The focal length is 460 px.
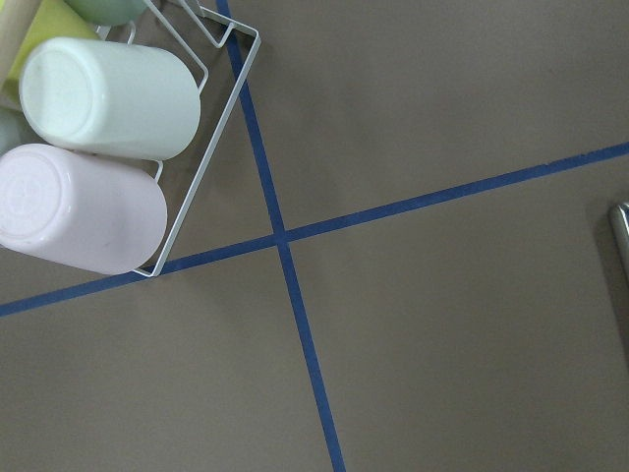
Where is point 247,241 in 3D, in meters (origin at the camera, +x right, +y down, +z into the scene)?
(-0.059, 0.003, 0.397)

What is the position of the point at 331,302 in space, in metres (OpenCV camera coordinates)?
(0.015, 0.055, 0.392)

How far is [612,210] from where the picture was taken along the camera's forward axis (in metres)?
0.383

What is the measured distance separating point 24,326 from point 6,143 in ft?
0.698

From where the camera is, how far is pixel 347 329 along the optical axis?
391mm

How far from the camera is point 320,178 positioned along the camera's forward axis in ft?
1.302

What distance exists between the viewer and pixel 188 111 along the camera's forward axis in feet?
0.994

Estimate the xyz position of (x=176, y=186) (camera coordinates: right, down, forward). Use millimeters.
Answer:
(-121, -45, 400)

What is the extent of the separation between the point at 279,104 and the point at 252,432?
0.933ft

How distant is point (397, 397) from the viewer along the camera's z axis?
388 mm

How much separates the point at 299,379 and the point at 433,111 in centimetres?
25.8

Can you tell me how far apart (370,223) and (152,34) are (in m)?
0.256

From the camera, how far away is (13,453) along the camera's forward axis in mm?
396

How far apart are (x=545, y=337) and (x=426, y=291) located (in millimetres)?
108

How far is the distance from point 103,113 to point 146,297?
19.6 centimetres

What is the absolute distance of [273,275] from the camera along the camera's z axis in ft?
1.296

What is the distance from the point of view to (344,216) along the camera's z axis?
395 millimetres

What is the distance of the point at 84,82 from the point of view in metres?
0.240
